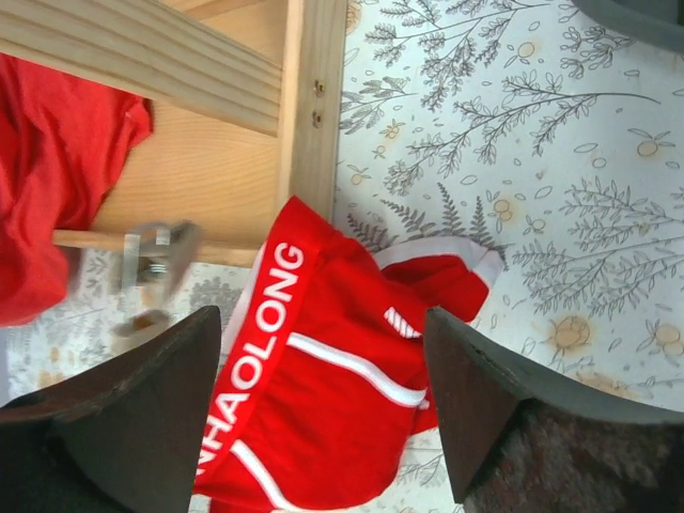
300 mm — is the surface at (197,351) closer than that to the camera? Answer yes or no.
Yes.
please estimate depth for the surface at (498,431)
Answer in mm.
85 mm.
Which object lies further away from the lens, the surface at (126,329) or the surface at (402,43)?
The surface at (402,43).
